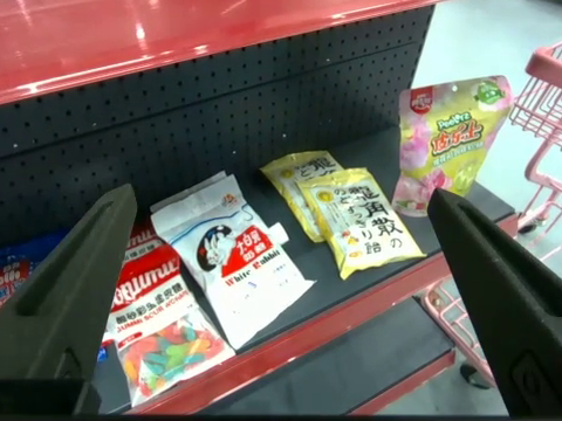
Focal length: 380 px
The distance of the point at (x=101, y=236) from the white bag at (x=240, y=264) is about 40.5 centimetres.
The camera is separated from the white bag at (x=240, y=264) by 50.0 centimetres.
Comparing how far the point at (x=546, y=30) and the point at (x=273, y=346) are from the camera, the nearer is the point at (x=273, y=346).
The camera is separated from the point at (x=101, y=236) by 9.9 centimetres.
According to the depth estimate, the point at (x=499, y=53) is 245.3 centimetres from the camera.
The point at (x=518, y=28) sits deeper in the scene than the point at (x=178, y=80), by 213.1 centimetres.
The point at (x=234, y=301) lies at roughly 47.9 centimetres from the camera.
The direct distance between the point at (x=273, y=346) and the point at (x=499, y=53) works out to 265.0 centimetres.
